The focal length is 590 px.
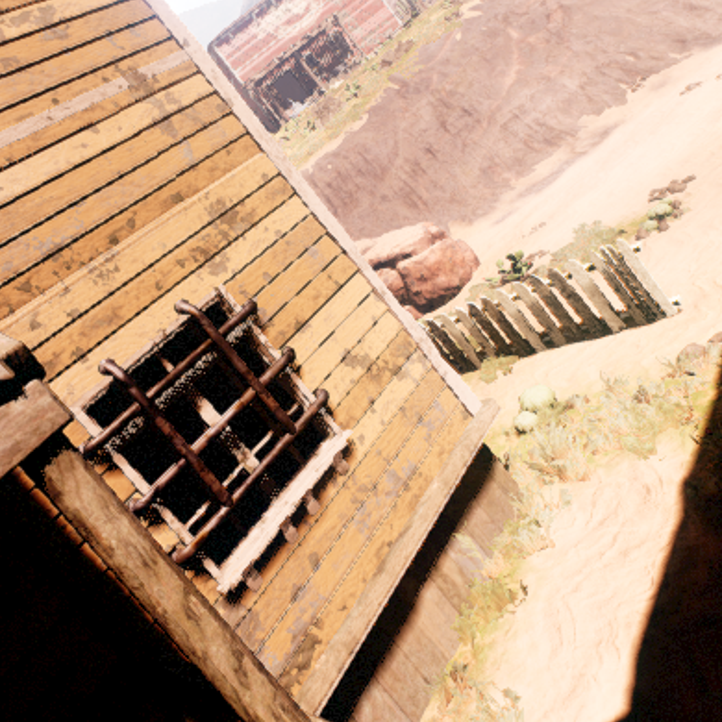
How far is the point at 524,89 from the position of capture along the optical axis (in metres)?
18.2

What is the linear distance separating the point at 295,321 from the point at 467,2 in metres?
21.0

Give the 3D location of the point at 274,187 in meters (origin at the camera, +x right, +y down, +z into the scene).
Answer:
(-0.73, -1.46, 4.80)

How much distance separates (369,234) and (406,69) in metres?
6.48

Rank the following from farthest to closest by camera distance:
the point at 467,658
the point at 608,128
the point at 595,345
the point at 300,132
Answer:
the point at 300,132 → the point at 608,128 → the point at 595,345 → the point at 467,658

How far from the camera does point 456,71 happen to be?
62.0ft

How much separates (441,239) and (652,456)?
8.99 m

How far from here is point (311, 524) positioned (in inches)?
170

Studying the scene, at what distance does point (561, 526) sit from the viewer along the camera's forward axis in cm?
539

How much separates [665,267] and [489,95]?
41.1ft

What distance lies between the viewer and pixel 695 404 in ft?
18.5

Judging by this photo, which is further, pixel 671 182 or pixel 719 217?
pixel 671 182

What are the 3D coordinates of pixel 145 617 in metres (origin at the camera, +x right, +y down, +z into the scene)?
(-1.28, 1.49, 3.49)

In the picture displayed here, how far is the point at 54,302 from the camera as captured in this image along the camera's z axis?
3493 mm

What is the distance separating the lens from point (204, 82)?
15.1ft

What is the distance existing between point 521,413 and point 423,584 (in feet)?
8.66

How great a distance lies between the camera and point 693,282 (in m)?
7.33

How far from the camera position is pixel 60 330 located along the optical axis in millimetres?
3493

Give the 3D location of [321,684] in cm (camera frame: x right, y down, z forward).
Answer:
(-29, 203, 399)

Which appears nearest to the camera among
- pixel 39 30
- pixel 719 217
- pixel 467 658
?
pixel 39 30

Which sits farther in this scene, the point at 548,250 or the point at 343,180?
the point at 343,180

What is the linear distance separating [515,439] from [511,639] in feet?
8.30

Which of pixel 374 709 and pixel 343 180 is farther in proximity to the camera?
pixel 343 180
